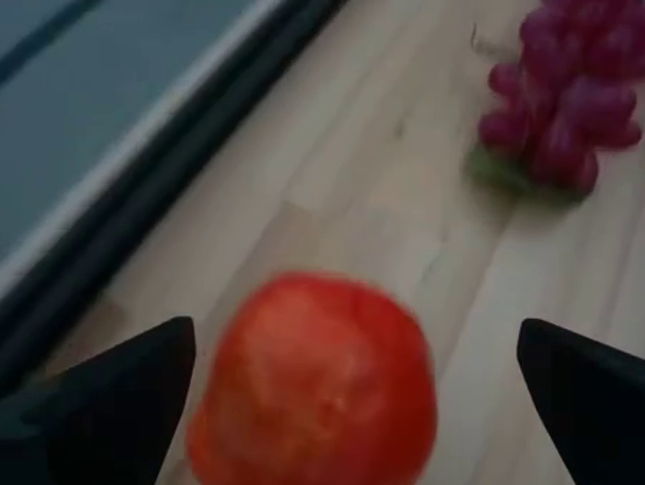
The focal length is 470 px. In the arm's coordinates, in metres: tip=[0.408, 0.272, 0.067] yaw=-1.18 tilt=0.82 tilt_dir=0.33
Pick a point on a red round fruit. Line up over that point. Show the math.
Red round fruit: at (313, 429)
Going straight down, the gripper lands at: (339, 401)
Gap right in the picture ≈ -0.012 m
Gap up in the picture ≈ -0.019 m
Picture right, in the arm's axes = (cos(yaw), sin(yaw)) = (cos(-1.18), sin(-1.18)) = (0.381, -0.925)
Picture up, in the arm's axes = (-sin(yaw), cos(yaw)) = (0.925, 0.381)
Move = gap right × picture right + gap up × picture up = -0.012 × (0.381, -0.925) + (-0.019) × (0.925, 0.381) = (-0.022, 0.004) m
Goal = tip + move = (0.408, 0.272) + (-0.022, 0.004) = (0.386, 0.276) m
Length of the move = √((-0.022)² + 0.004²) = 0.022 m
Lined up before moving (within 0.02 m)? 0.022 ≥ 0.02, so no
